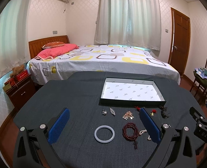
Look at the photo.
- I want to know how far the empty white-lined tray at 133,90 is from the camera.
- 0.462 meters, roughly.
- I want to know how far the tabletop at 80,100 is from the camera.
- 0.403 meters, roughly.
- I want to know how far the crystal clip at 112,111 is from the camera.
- 0.337 meters, roughly.
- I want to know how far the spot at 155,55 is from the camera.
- 1.810 meters, roughly.
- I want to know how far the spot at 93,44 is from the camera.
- 2.032 meters, roughly.
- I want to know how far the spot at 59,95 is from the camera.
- 0.438 meters, roughly.
